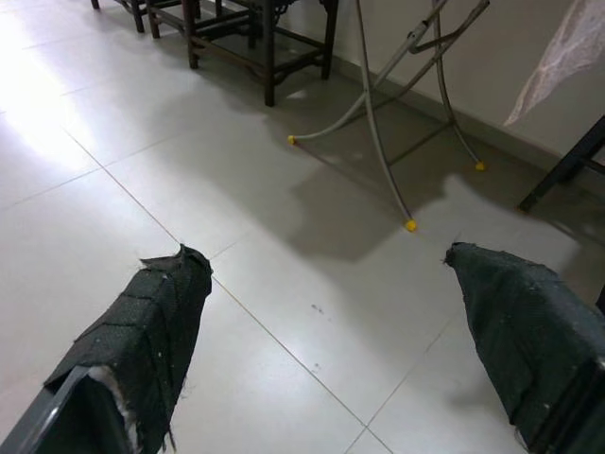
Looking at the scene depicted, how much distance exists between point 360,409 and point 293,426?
15.2cm

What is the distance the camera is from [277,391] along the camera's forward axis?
864 mm

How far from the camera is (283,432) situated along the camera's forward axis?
809 millimetres

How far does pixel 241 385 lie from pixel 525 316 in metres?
0.881

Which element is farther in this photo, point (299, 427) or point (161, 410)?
point (299, 427)

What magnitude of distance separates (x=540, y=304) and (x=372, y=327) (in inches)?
37.29

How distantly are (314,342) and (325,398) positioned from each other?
131 mm

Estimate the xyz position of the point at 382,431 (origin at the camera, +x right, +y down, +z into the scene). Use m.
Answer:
(0.165, 0.441, 0.828)

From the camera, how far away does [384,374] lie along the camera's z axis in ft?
2.975

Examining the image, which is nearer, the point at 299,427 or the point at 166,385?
the point at 166,385

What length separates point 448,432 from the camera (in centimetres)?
83.2

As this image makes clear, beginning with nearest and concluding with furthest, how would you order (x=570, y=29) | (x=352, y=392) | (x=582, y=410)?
(x=582, y=410), (x=570, y=29), (x=352, y=392)

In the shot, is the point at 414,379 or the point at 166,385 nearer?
the point at 166,385

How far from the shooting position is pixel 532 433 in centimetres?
7.0

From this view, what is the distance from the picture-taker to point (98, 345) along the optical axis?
0.063m

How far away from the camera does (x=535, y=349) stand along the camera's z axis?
70 millimetres

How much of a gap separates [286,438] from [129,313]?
0.848 m

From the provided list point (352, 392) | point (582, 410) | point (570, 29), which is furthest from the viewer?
point (352, 392)

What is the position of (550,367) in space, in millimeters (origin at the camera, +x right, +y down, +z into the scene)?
(42, 24, 67)

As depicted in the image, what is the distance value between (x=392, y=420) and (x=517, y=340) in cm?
88.3

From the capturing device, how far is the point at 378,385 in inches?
35.03

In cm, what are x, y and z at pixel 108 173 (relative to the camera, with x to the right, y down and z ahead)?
(-65.5, -17.5, 127.8)

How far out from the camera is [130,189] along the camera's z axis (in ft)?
4.052
